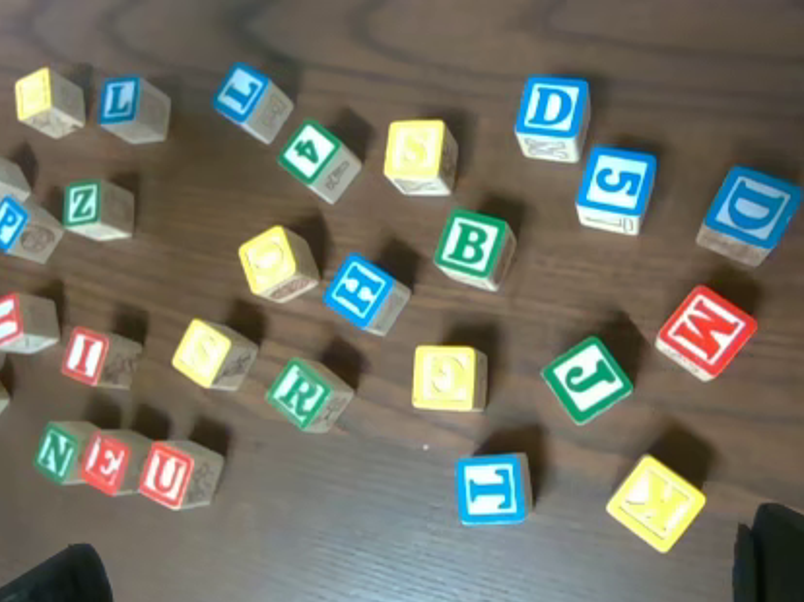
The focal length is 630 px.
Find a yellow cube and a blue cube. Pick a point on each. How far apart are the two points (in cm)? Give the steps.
Yellow cube: at (655, 505), depth: about 26.7 cm
Blue cube: at (616, 185), depth: about 28.9 cm
Gap across the image: about 14.2 cm
Depth gap = 28.9 - 26.7 = 2.2 cm
Total distance = sqrt(gap across the image^2 + depth gap^2) = sqrt(14.2^2 + 2.2^2) = 14.4 cm
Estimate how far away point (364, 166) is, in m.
0.368
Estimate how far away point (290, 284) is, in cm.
35.0
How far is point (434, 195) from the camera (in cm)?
34.7
